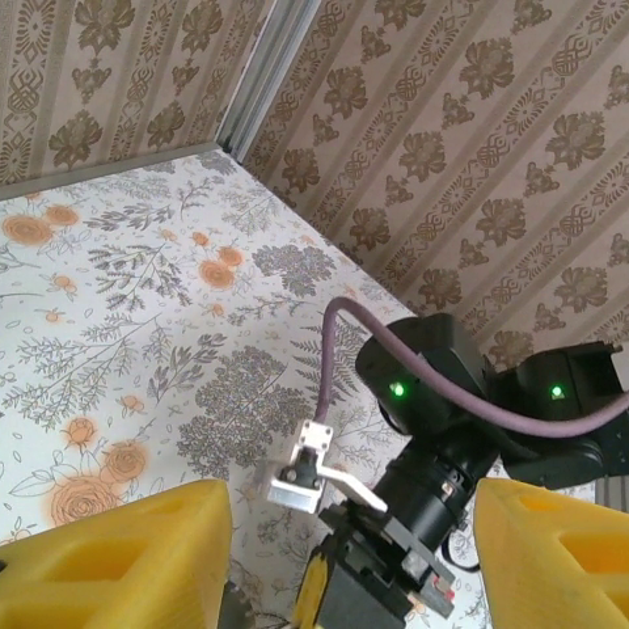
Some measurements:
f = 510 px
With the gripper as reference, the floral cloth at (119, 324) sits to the left.
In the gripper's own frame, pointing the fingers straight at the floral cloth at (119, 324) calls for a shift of 20.1 centimetres left and 13.2 centimetres down.
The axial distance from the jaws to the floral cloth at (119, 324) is 33.2 centimetres.
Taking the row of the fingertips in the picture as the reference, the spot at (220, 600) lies below it.
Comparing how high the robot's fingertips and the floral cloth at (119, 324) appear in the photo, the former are lower.
